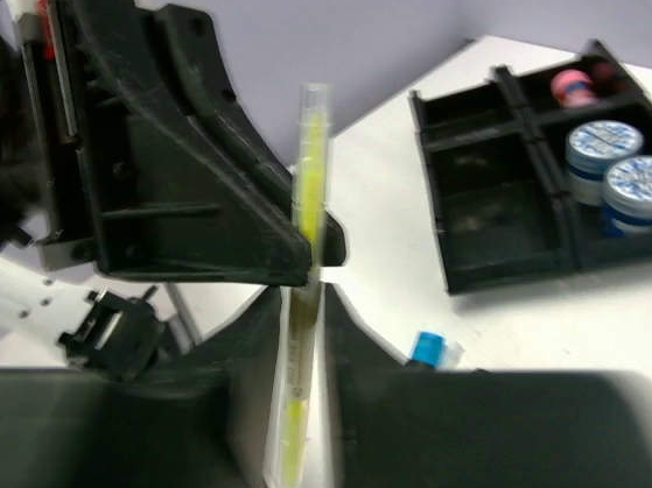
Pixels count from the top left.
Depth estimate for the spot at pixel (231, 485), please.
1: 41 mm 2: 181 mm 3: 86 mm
3
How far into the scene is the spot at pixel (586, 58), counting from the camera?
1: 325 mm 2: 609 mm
2
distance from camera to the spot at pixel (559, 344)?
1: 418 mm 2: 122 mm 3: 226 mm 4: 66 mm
1
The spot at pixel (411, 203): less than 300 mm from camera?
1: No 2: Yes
1
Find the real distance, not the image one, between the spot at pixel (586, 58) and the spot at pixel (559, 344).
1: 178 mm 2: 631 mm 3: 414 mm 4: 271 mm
3
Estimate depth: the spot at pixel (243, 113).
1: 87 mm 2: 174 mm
2
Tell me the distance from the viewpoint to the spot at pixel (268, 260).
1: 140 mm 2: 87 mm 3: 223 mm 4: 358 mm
1
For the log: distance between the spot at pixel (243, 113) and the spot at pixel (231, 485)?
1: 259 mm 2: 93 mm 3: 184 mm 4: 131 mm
4
